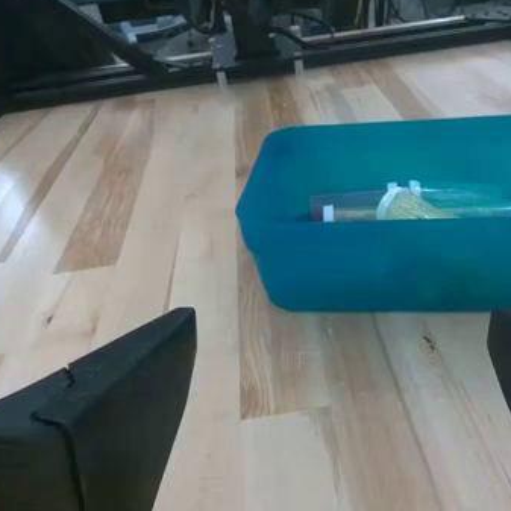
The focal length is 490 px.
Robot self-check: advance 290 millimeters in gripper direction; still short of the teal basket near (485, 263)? no
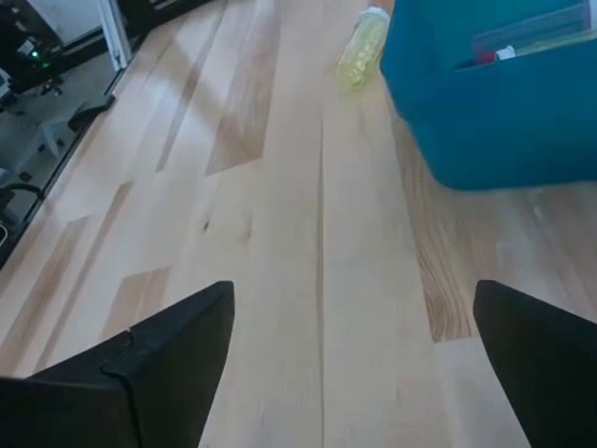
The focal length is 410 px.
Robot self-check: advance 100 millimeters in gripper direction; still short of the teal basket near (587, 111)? no
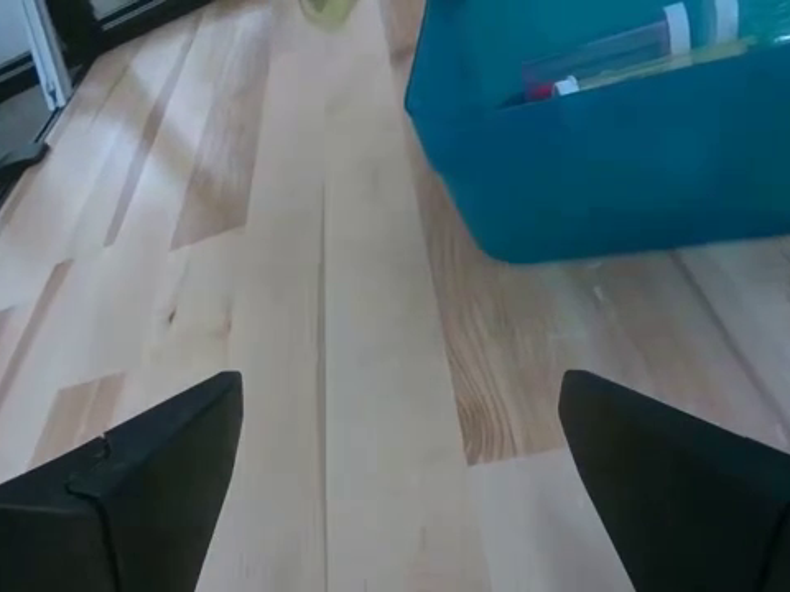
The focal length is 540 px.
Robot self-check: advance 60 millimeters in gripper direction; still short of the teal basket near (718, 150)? no
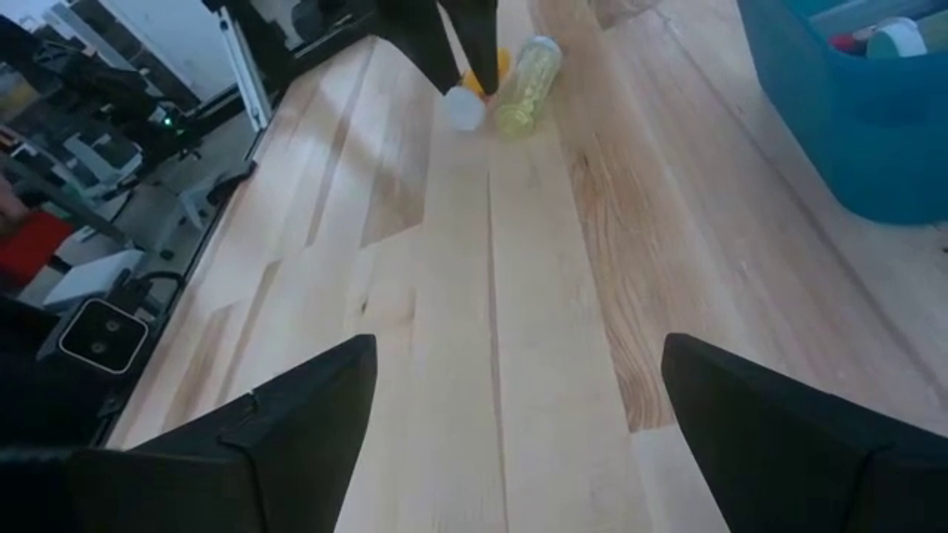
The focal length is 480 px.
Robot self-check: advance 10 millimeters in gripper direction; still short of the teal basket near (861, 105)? yes
